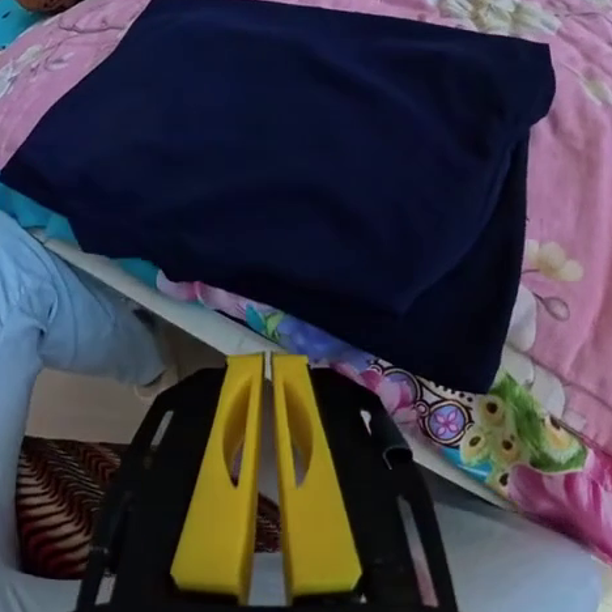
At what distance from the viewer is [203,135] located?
24.6cm

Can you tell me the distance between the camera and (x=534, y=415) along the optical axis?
0.173 m

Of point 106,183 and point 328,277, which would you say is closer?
point 328,277

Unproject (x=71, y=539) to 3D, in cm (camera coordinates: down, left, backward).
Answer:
(18.7, 19.0, -21.7)

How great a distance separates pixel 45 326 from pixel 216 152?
0.268m

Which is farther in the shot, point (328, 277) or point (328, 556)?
point (328, 277)

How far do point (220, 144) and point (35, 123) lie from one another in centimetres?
27.0

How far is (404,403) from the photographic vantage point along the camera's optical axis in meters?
0.218

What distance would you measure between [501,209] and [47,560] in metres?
0.412

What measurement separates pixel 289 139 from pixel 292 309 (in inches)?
4.39

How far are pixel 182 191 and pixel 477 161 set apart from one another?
0.193 m

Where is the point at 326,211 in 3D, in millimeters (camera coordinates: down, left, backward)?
(-56, -12, -215)

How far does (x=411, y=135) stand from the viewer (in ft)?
0.706

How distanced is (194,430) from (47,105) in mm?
443

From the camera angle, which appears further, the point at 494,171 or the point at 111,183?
the point at 111,183

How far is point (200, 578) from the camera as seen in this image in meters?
0.050

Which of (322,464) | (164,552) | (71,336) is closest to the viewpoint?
(164,552)

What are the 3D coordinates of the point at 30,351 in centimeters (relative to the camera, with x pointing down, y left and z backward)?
(3.7, 27.4, -29.8)

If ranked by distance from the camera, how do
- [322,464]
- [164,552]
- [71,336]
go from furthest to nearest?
[71,336] → [322,464] → [164,552]

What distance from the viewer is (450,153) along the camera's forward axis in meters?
0.208

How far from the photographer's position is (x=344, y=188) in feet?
0.702

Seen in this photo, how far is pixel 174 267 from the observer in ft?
0.809

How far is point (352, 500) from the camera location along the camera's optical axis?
2.70 inches
